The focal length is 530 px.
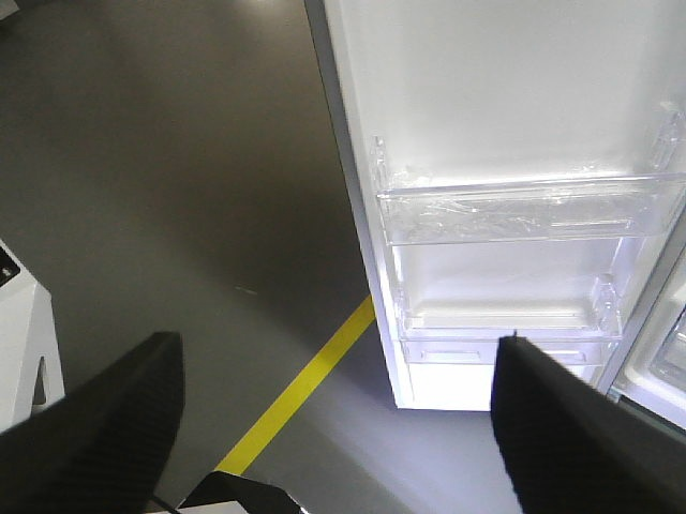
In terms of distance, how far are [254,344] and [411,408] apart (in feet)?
1.510

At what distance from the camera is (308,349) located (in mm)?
1280

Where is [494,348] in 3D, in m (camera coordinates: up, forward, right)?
(-0.157, 0.776, 0.221)

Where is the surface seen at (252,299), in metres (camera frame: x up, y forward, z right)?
(-0.155, 1.410, -0.241)

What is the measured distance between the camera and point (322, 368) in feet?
4.047

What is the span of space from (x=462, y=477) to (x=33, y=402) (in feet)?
2.597

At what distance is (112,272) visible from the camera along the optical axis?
1581mm

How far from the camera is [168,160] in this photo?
189.3 cm

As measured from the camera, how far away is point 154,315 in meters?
1.440

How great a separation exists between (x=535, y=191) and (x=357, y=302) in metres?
0.867

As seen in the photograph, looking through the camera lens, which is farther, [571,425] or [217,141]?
[217,141]

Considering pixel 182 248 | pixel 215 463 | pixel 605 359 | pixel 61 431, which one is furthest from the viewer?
pixel 182 248

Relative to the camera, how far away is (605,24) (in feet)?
1.401

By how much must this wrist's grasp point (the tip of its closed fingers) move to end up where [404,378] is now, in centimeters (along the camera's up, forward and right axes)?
(-20.6, 78.9, 10.5)

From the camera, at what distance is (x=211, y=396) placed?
4.094 feet

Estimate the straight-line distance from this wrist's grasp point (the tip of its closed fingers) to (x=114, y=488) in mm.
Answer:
51

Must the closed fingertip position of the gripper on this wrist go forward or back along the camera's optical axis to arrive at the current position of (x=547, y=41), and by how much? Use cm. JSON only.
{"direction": "forward", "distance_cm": 32.1}

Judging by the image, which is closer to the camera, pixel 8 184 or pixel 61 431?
pixel 61 431

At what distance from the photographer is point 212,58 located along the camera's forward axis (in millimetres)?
2318

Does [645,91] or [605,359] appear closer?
[645,91]

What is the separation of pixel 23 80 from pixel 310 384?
224.3cm

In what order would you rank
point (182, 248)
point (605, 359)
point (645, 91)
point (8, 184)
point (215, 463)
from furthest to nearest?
point (8, 184) → point (182, 248) → point (215, 463) → point (605, 359) → point (645, 91)

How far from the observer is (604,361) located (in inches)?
29.87

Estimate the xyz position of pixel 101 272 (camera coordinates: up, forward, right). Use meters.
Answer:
(-0.094, 1.588, -0.720)

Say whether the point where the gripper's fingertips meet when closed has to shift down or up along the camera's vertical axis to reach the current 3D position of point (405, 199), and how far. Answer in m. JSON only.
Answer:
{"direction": "up", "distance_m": 0.069}

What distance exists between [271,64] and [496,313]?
5.645ft

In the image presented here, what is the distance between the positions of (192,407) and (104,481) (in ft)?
4.087
